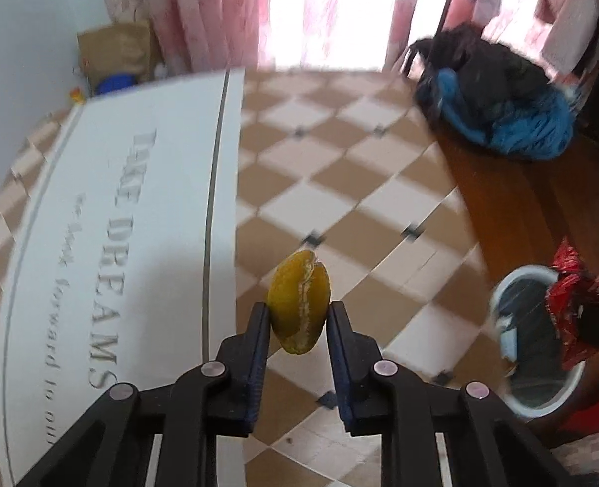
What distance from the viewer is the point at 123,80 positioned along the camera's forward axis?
78.4 centimetres

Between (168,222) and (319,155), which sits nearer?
(168,222)

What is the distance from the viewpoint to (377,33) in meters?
0.783

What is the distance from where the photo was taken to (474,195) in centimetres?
79.4

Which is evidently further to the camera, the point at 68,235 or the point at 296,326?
the point at 68,235

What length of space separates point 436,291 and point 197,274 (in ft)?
0.603

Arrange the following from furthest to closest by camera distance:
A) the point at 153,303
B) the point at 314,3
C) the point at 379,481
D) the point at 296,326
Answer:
the point at 314,3 > the point at 153,303 > the point at 379,481 > the point at 296,326

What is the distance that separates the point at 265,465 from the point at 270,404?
0.045 metres

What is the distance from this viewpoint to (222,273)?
224 mm

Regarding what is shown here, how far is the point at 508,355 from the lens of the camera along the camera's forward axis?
48.7cm

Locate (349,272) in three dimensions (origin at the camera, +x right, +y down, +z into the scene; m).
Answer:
(0.037, 0.022, 0.225)

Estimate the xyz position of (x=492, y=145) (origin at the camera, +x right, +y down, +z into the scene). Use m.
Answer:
(0.606, -0.301, 0.783)

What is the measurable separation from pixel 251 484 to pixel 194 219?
0.691 ft

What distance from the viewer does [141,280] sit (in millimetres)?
220

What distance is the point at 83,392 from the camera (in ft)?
0.577

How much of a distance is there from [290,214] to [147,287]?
0.424ft

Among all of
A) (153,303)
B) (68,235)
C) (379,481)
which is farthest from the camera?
(68,235)

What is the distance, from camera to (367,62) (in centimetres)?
89.0

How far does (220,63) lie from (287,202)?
0.745m

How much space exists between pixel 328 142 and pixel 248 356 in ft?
0.800

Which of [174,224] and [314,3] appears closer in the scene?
[174,224]

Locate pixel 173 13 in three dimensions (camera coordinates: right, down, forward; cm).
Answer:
(-33.7, -61.0, 59.2)

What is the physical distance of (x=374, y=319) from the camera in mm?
209
